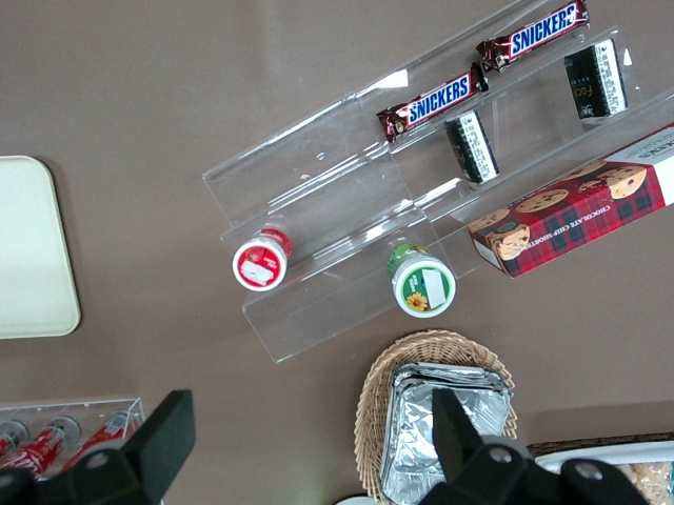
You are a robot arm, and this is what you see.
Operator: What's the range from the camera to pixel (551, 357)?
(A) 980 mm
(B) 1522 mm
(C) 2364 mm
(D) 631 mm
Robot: (D)
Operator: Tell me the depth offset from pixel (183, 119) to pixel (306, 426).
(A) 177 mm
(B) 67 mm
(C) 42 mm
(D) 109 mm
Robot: (D)
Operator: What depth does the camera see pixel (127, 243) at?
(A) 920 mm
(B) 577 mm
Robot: (B)
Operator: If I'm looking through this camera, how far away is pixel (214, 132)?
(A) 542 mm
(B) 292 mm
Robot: (A)
